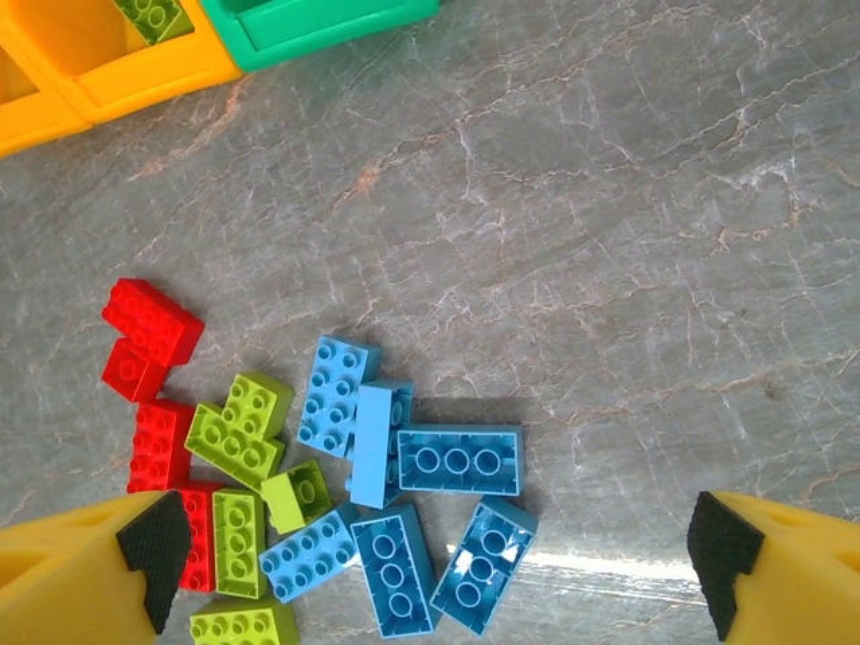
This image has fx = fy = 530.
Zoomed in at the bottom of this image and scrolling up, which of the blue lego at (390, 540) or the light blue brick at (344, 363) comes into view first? the blue lego
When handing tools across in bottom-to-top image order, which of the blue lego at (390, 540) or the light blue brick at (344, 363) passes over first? the blue lego
